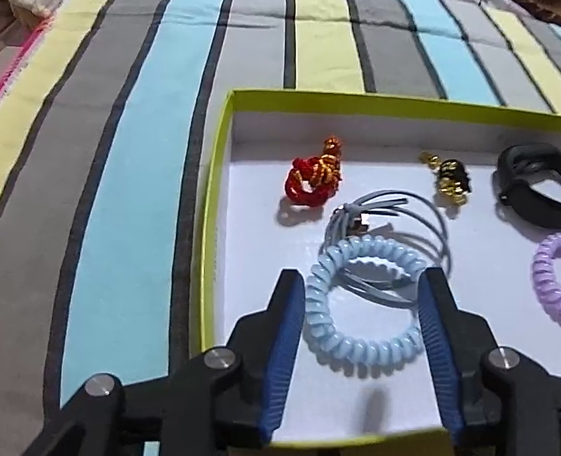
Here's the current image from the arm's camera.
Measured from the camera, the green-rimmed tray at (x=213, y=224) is 6.0 inches away.
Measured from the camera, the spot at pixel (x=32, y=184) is 7.2 inches away.
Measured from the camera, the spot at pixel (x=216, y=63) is 9.7 inches away.
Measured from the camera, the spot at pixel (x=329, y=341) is 5.8 inches away.
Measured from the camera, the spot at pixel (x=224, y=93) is 9.1 inches away.
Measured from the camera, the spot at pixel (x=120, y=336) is 5.8 inches away.
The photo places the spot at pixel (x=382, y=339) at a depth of 6.1 inches.
